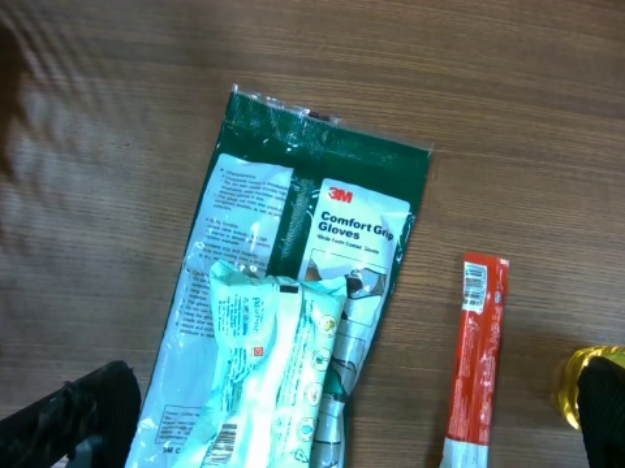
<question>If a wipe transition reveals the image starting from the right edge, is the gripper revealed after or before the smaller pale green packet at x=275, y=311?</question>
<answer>before</answer>
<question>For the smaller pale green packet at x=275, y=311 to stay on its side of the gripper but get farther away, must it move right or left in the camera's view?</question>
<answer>left</answer>
